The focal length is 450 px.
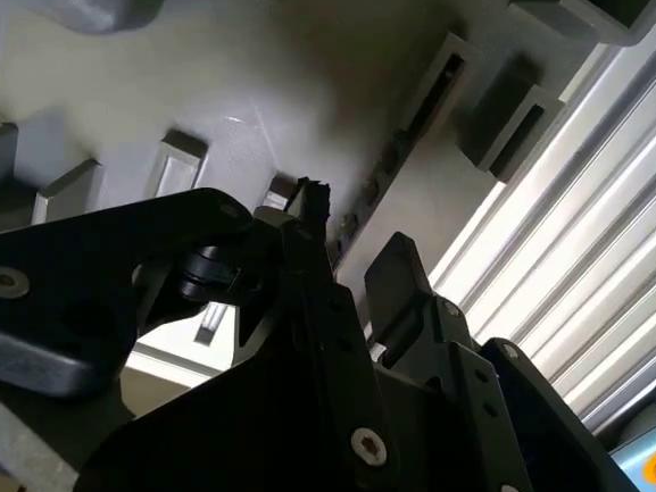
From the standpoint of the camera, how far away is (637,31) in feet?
0.436

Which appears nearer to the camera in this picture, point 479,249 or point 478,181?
point 478,181

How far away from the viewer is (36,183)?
197 mm

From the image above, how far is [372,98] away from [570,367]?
7.92 inches

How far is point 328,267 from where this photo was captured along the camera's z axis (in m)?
0.108

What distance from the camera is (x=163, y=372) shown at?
0.264 metres

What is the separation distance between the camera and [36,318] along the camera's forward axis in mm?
62

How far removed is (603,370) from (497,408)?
9.02 inches

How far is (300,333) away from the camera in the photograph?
82mm

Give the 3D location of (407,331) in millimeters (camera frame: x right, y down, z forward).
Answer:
(21, 23, 119)

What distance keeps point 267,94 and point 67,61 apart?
77mm

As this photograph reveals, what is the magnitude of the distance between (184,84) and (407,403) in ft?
0.492

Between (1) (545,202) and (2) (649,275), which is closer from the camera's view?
(1) (545,202)

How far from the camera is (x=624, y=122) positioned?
0.192m

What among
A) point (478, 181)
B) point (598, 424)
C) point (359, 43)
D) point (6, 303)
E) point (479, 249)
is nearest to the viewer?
point (6, 303)

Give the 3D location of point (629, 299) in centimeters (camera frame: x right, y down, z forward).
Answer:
(16.3, 2.9, 23.9)

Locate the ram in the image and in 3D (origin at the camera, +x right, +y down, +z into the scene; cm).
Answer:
(396,143), at (2.7, -4.1, 17.8)

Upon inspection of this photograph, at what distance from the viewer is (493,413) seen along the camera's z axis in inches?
3.22
